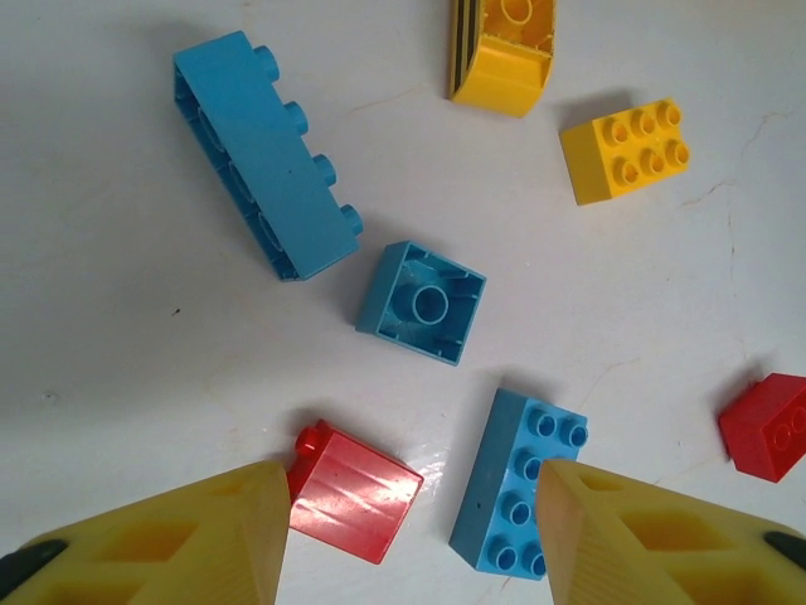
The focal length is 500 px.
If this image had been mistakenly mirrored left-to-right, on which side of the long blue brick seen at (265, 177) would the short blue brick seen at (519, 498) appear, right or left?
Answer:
left
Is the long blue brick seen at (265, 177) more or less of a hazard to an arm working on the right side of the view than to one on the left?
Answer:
less
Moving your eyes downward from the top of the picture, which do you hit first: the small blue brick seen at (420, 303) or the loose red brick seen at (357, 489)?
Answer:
the small blue brick
